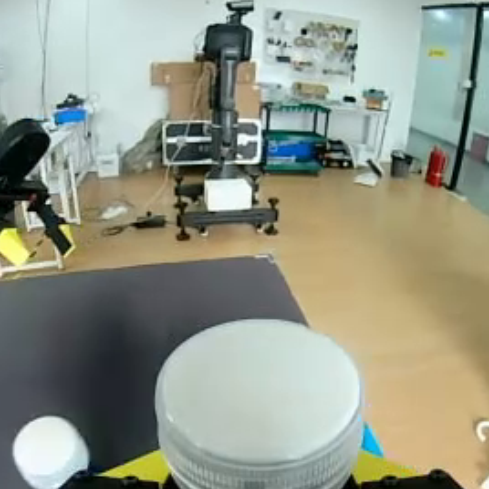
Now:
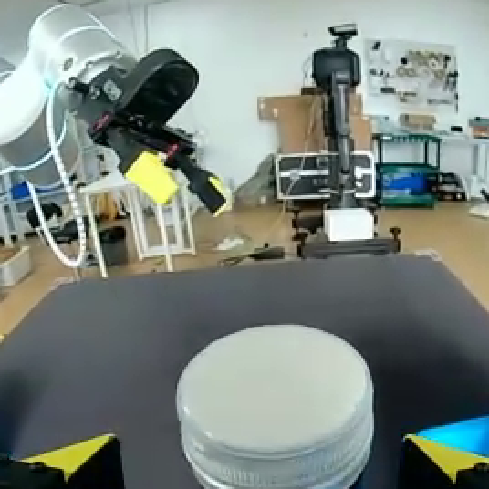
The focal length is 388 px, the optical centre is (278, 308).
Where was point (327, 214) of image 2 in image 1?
[207, 184]
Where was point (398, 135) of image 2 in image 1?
[288, 105]
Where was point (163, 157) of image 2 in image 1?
[26, 204]
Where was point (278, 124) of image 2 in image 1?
[169, 90]
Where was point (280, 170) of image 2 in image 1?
[166, 136]
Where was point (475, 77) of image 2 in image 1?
[375, 50]
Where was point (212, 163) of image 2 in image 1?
[102, 128]
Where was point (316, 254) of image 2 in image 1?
[195, 224]
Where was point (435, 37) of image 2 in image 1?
[339, 10]
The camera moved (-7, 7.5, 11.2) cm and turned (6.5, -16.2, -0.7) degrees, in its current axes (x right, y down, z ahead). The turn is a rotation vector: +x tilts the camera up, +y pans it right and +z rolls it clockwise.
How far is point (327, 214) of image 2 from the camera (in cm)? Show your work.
In image 1: (207, 184)
Lens distortion: too large to triangulate
Depth by eye: about 243.0 cm
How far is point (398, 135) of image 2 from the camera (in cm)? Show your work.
In image 1: (288, 105)
Lens distortion: too large to triangulate
Depth by eye: about 356.5 cm
